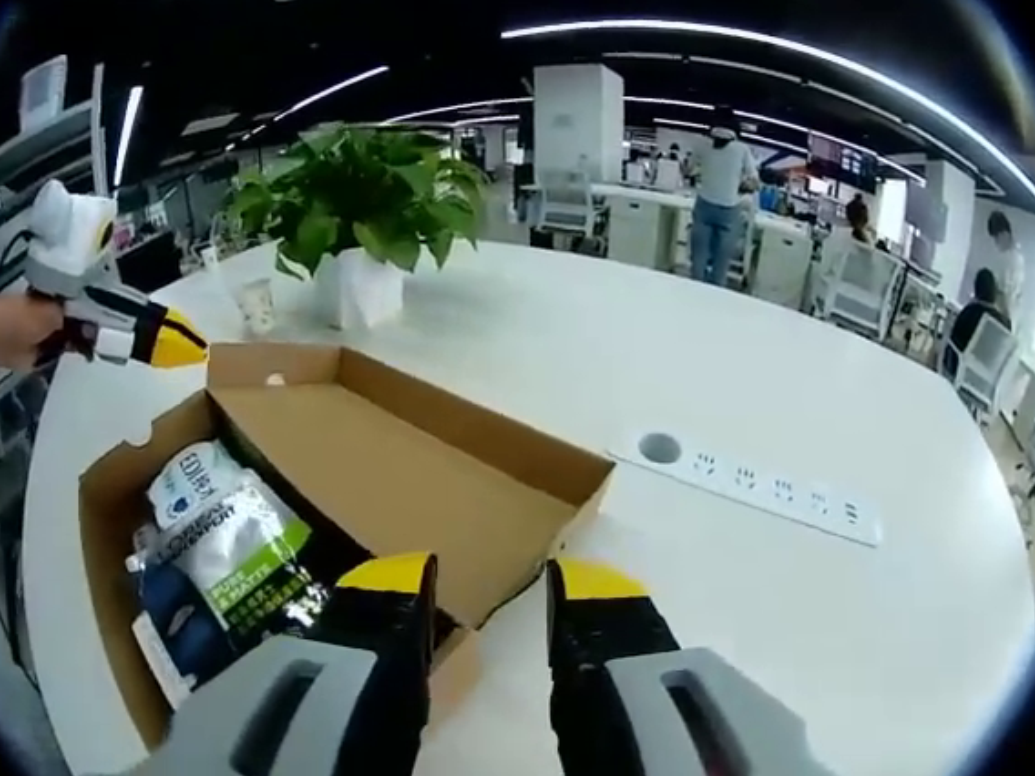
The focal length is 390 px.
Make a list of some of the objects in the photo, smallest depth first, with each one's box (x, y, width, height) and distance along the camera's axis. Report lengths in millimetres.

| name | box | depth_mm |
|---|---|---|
| white plastic package | [129, 441, 199, 191] | 179 |
| brown cardboard box | [80, 344, 532, 403] | 261 |
| white power strip | [609, 432, 273, 114] | 262 |
| green potted plant | [230, 124, 255, 204] | 440 |
| paper cup | [233, 279, 42, 60] | 546 |
| office chair | [727, 209, 29, 82] | 2261 |
| white desk | [590, 184, 217, 53] | 2552 |
| office chair | [536, 169, 62, 68] | 2913 |
| office chair | [654, 158, 29, 33] | 4286 |

